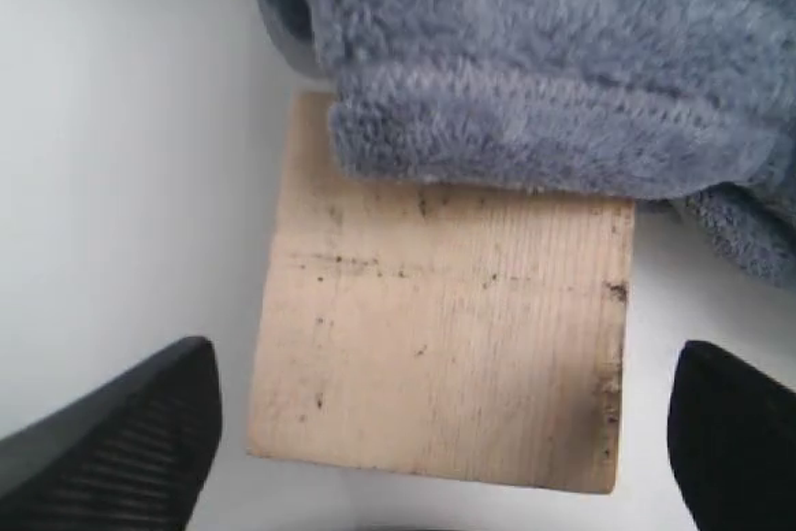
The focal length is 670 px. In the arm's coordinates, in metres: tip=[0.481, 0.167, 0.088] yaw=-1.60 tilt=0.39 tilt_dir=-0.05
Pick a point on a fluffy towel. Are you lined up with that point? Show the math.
Fluffy towel: pixel (685, 69)
Going straight down, the gripper lands at: (443, 417)
Offset right in the image ≈ 0.044 m
Offset up in the image ≈ 0.065 m
Image right, in the arm's axes = (cos(yaw), sin(yaw)) = (cos(-1.60), sin(-1.60)) = (-0.029, -1.000)
Image up, in the arm's axes = (-sin(yaw), cos(yaw)) = (1.000, -0.029)
Move = offset right × image right + offset up × image up = 0.044 × (-0.029, -1.000) + 0.065 × (1.000, -0.029) = (0.064, -0.046) m
Goal = tip + move = (0.481, 0.167) + (0.064, -0.046) = (0.545, 0.121) m
Length of the move = √(0.064² + (-0.046)²) = 0.079 m
Lined up (within 0.02 m)? 0.079 ≥ 0.02, so no
